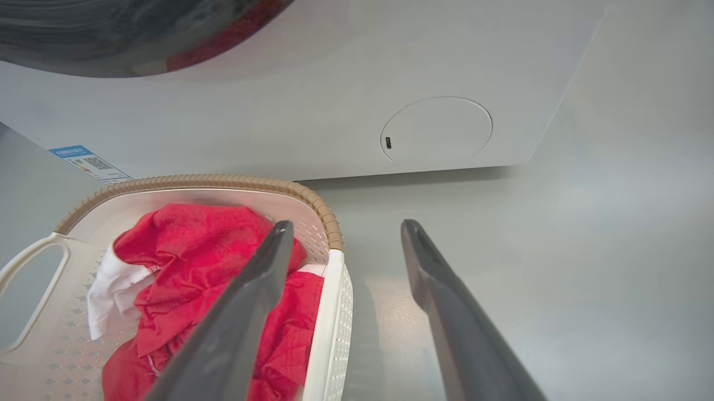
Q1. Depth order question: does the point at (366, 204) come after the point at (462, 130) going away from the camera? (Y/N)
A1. Y

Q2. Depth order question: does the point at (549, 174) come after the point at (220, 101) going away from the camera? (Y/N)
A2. Y

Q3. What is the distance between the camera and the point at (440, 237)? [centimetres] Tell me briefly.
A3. Estimated at 33.4 centimeters.

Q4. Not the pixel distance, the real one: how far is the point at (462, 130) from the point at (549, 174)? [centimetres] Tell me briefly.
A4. 15.0 centimeters or so.

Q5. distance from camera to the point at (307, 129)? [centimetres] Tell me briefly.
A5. Around 30.3 centimeters.

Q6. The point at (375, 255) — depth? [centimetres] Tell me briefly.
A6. Looks like 34.0 centimeters.

